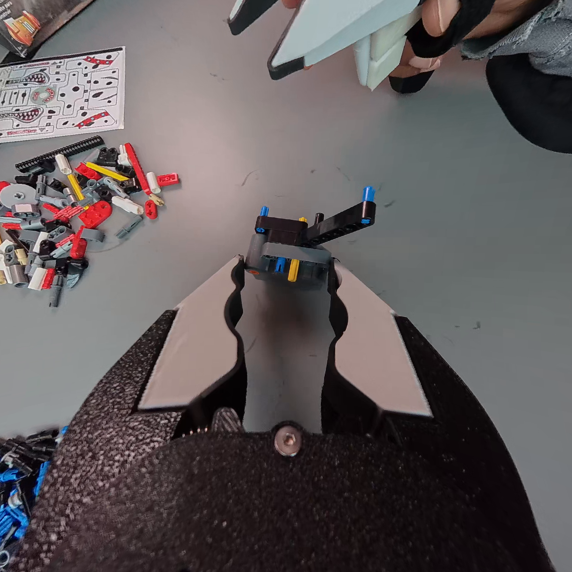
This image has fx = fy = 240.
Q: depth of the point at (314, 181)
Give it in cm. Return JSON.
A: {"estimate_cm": 19.4}
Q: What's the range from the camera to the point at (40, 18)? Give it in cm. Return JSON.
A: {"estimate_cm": 23.5}
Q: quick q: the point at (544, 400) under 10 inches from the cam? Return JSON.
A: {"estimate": true}
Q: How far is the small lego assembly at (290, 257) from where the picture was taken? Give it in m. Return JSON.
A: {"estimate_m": 0.137}
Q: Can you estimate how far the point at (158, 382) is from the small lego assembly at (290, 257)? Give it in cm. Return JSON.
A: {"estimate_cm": 9.0}
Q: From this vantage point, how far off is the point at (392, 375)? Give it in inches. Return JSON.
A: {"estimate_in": 2.8}
